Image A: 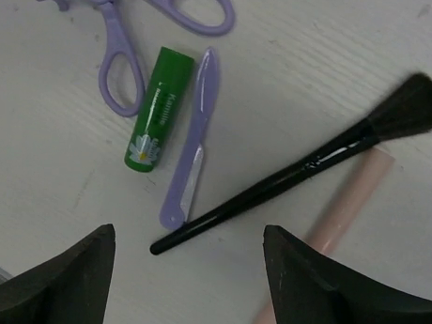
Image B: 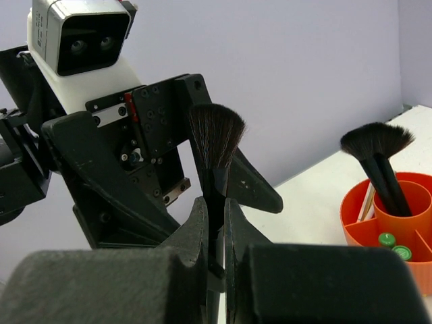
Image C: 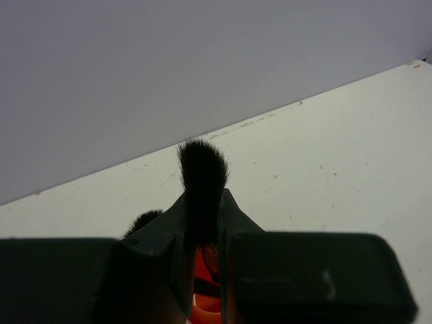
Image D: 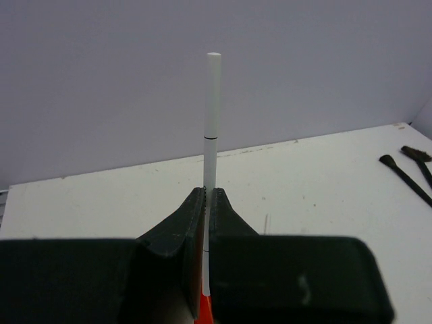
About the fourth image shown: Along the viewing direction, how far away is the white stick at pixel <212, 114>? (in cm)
It's 13.1 cm away.
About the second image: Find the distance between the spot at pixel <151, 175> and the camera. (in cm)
Estimated at 18.9 cm.
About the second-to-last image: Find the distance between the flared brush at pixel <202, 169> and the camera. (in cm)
10.4 cm or so.
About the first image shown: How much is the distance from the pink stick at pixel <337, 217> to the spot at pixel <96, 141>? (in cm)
Around 14.7 cm.
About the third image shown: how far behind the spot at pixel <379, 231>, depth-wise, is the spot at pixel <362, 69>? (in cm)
Looks like 26.5 cm.
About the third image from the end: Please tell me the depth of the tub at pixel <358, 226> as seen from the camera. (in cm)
34.9 cm.
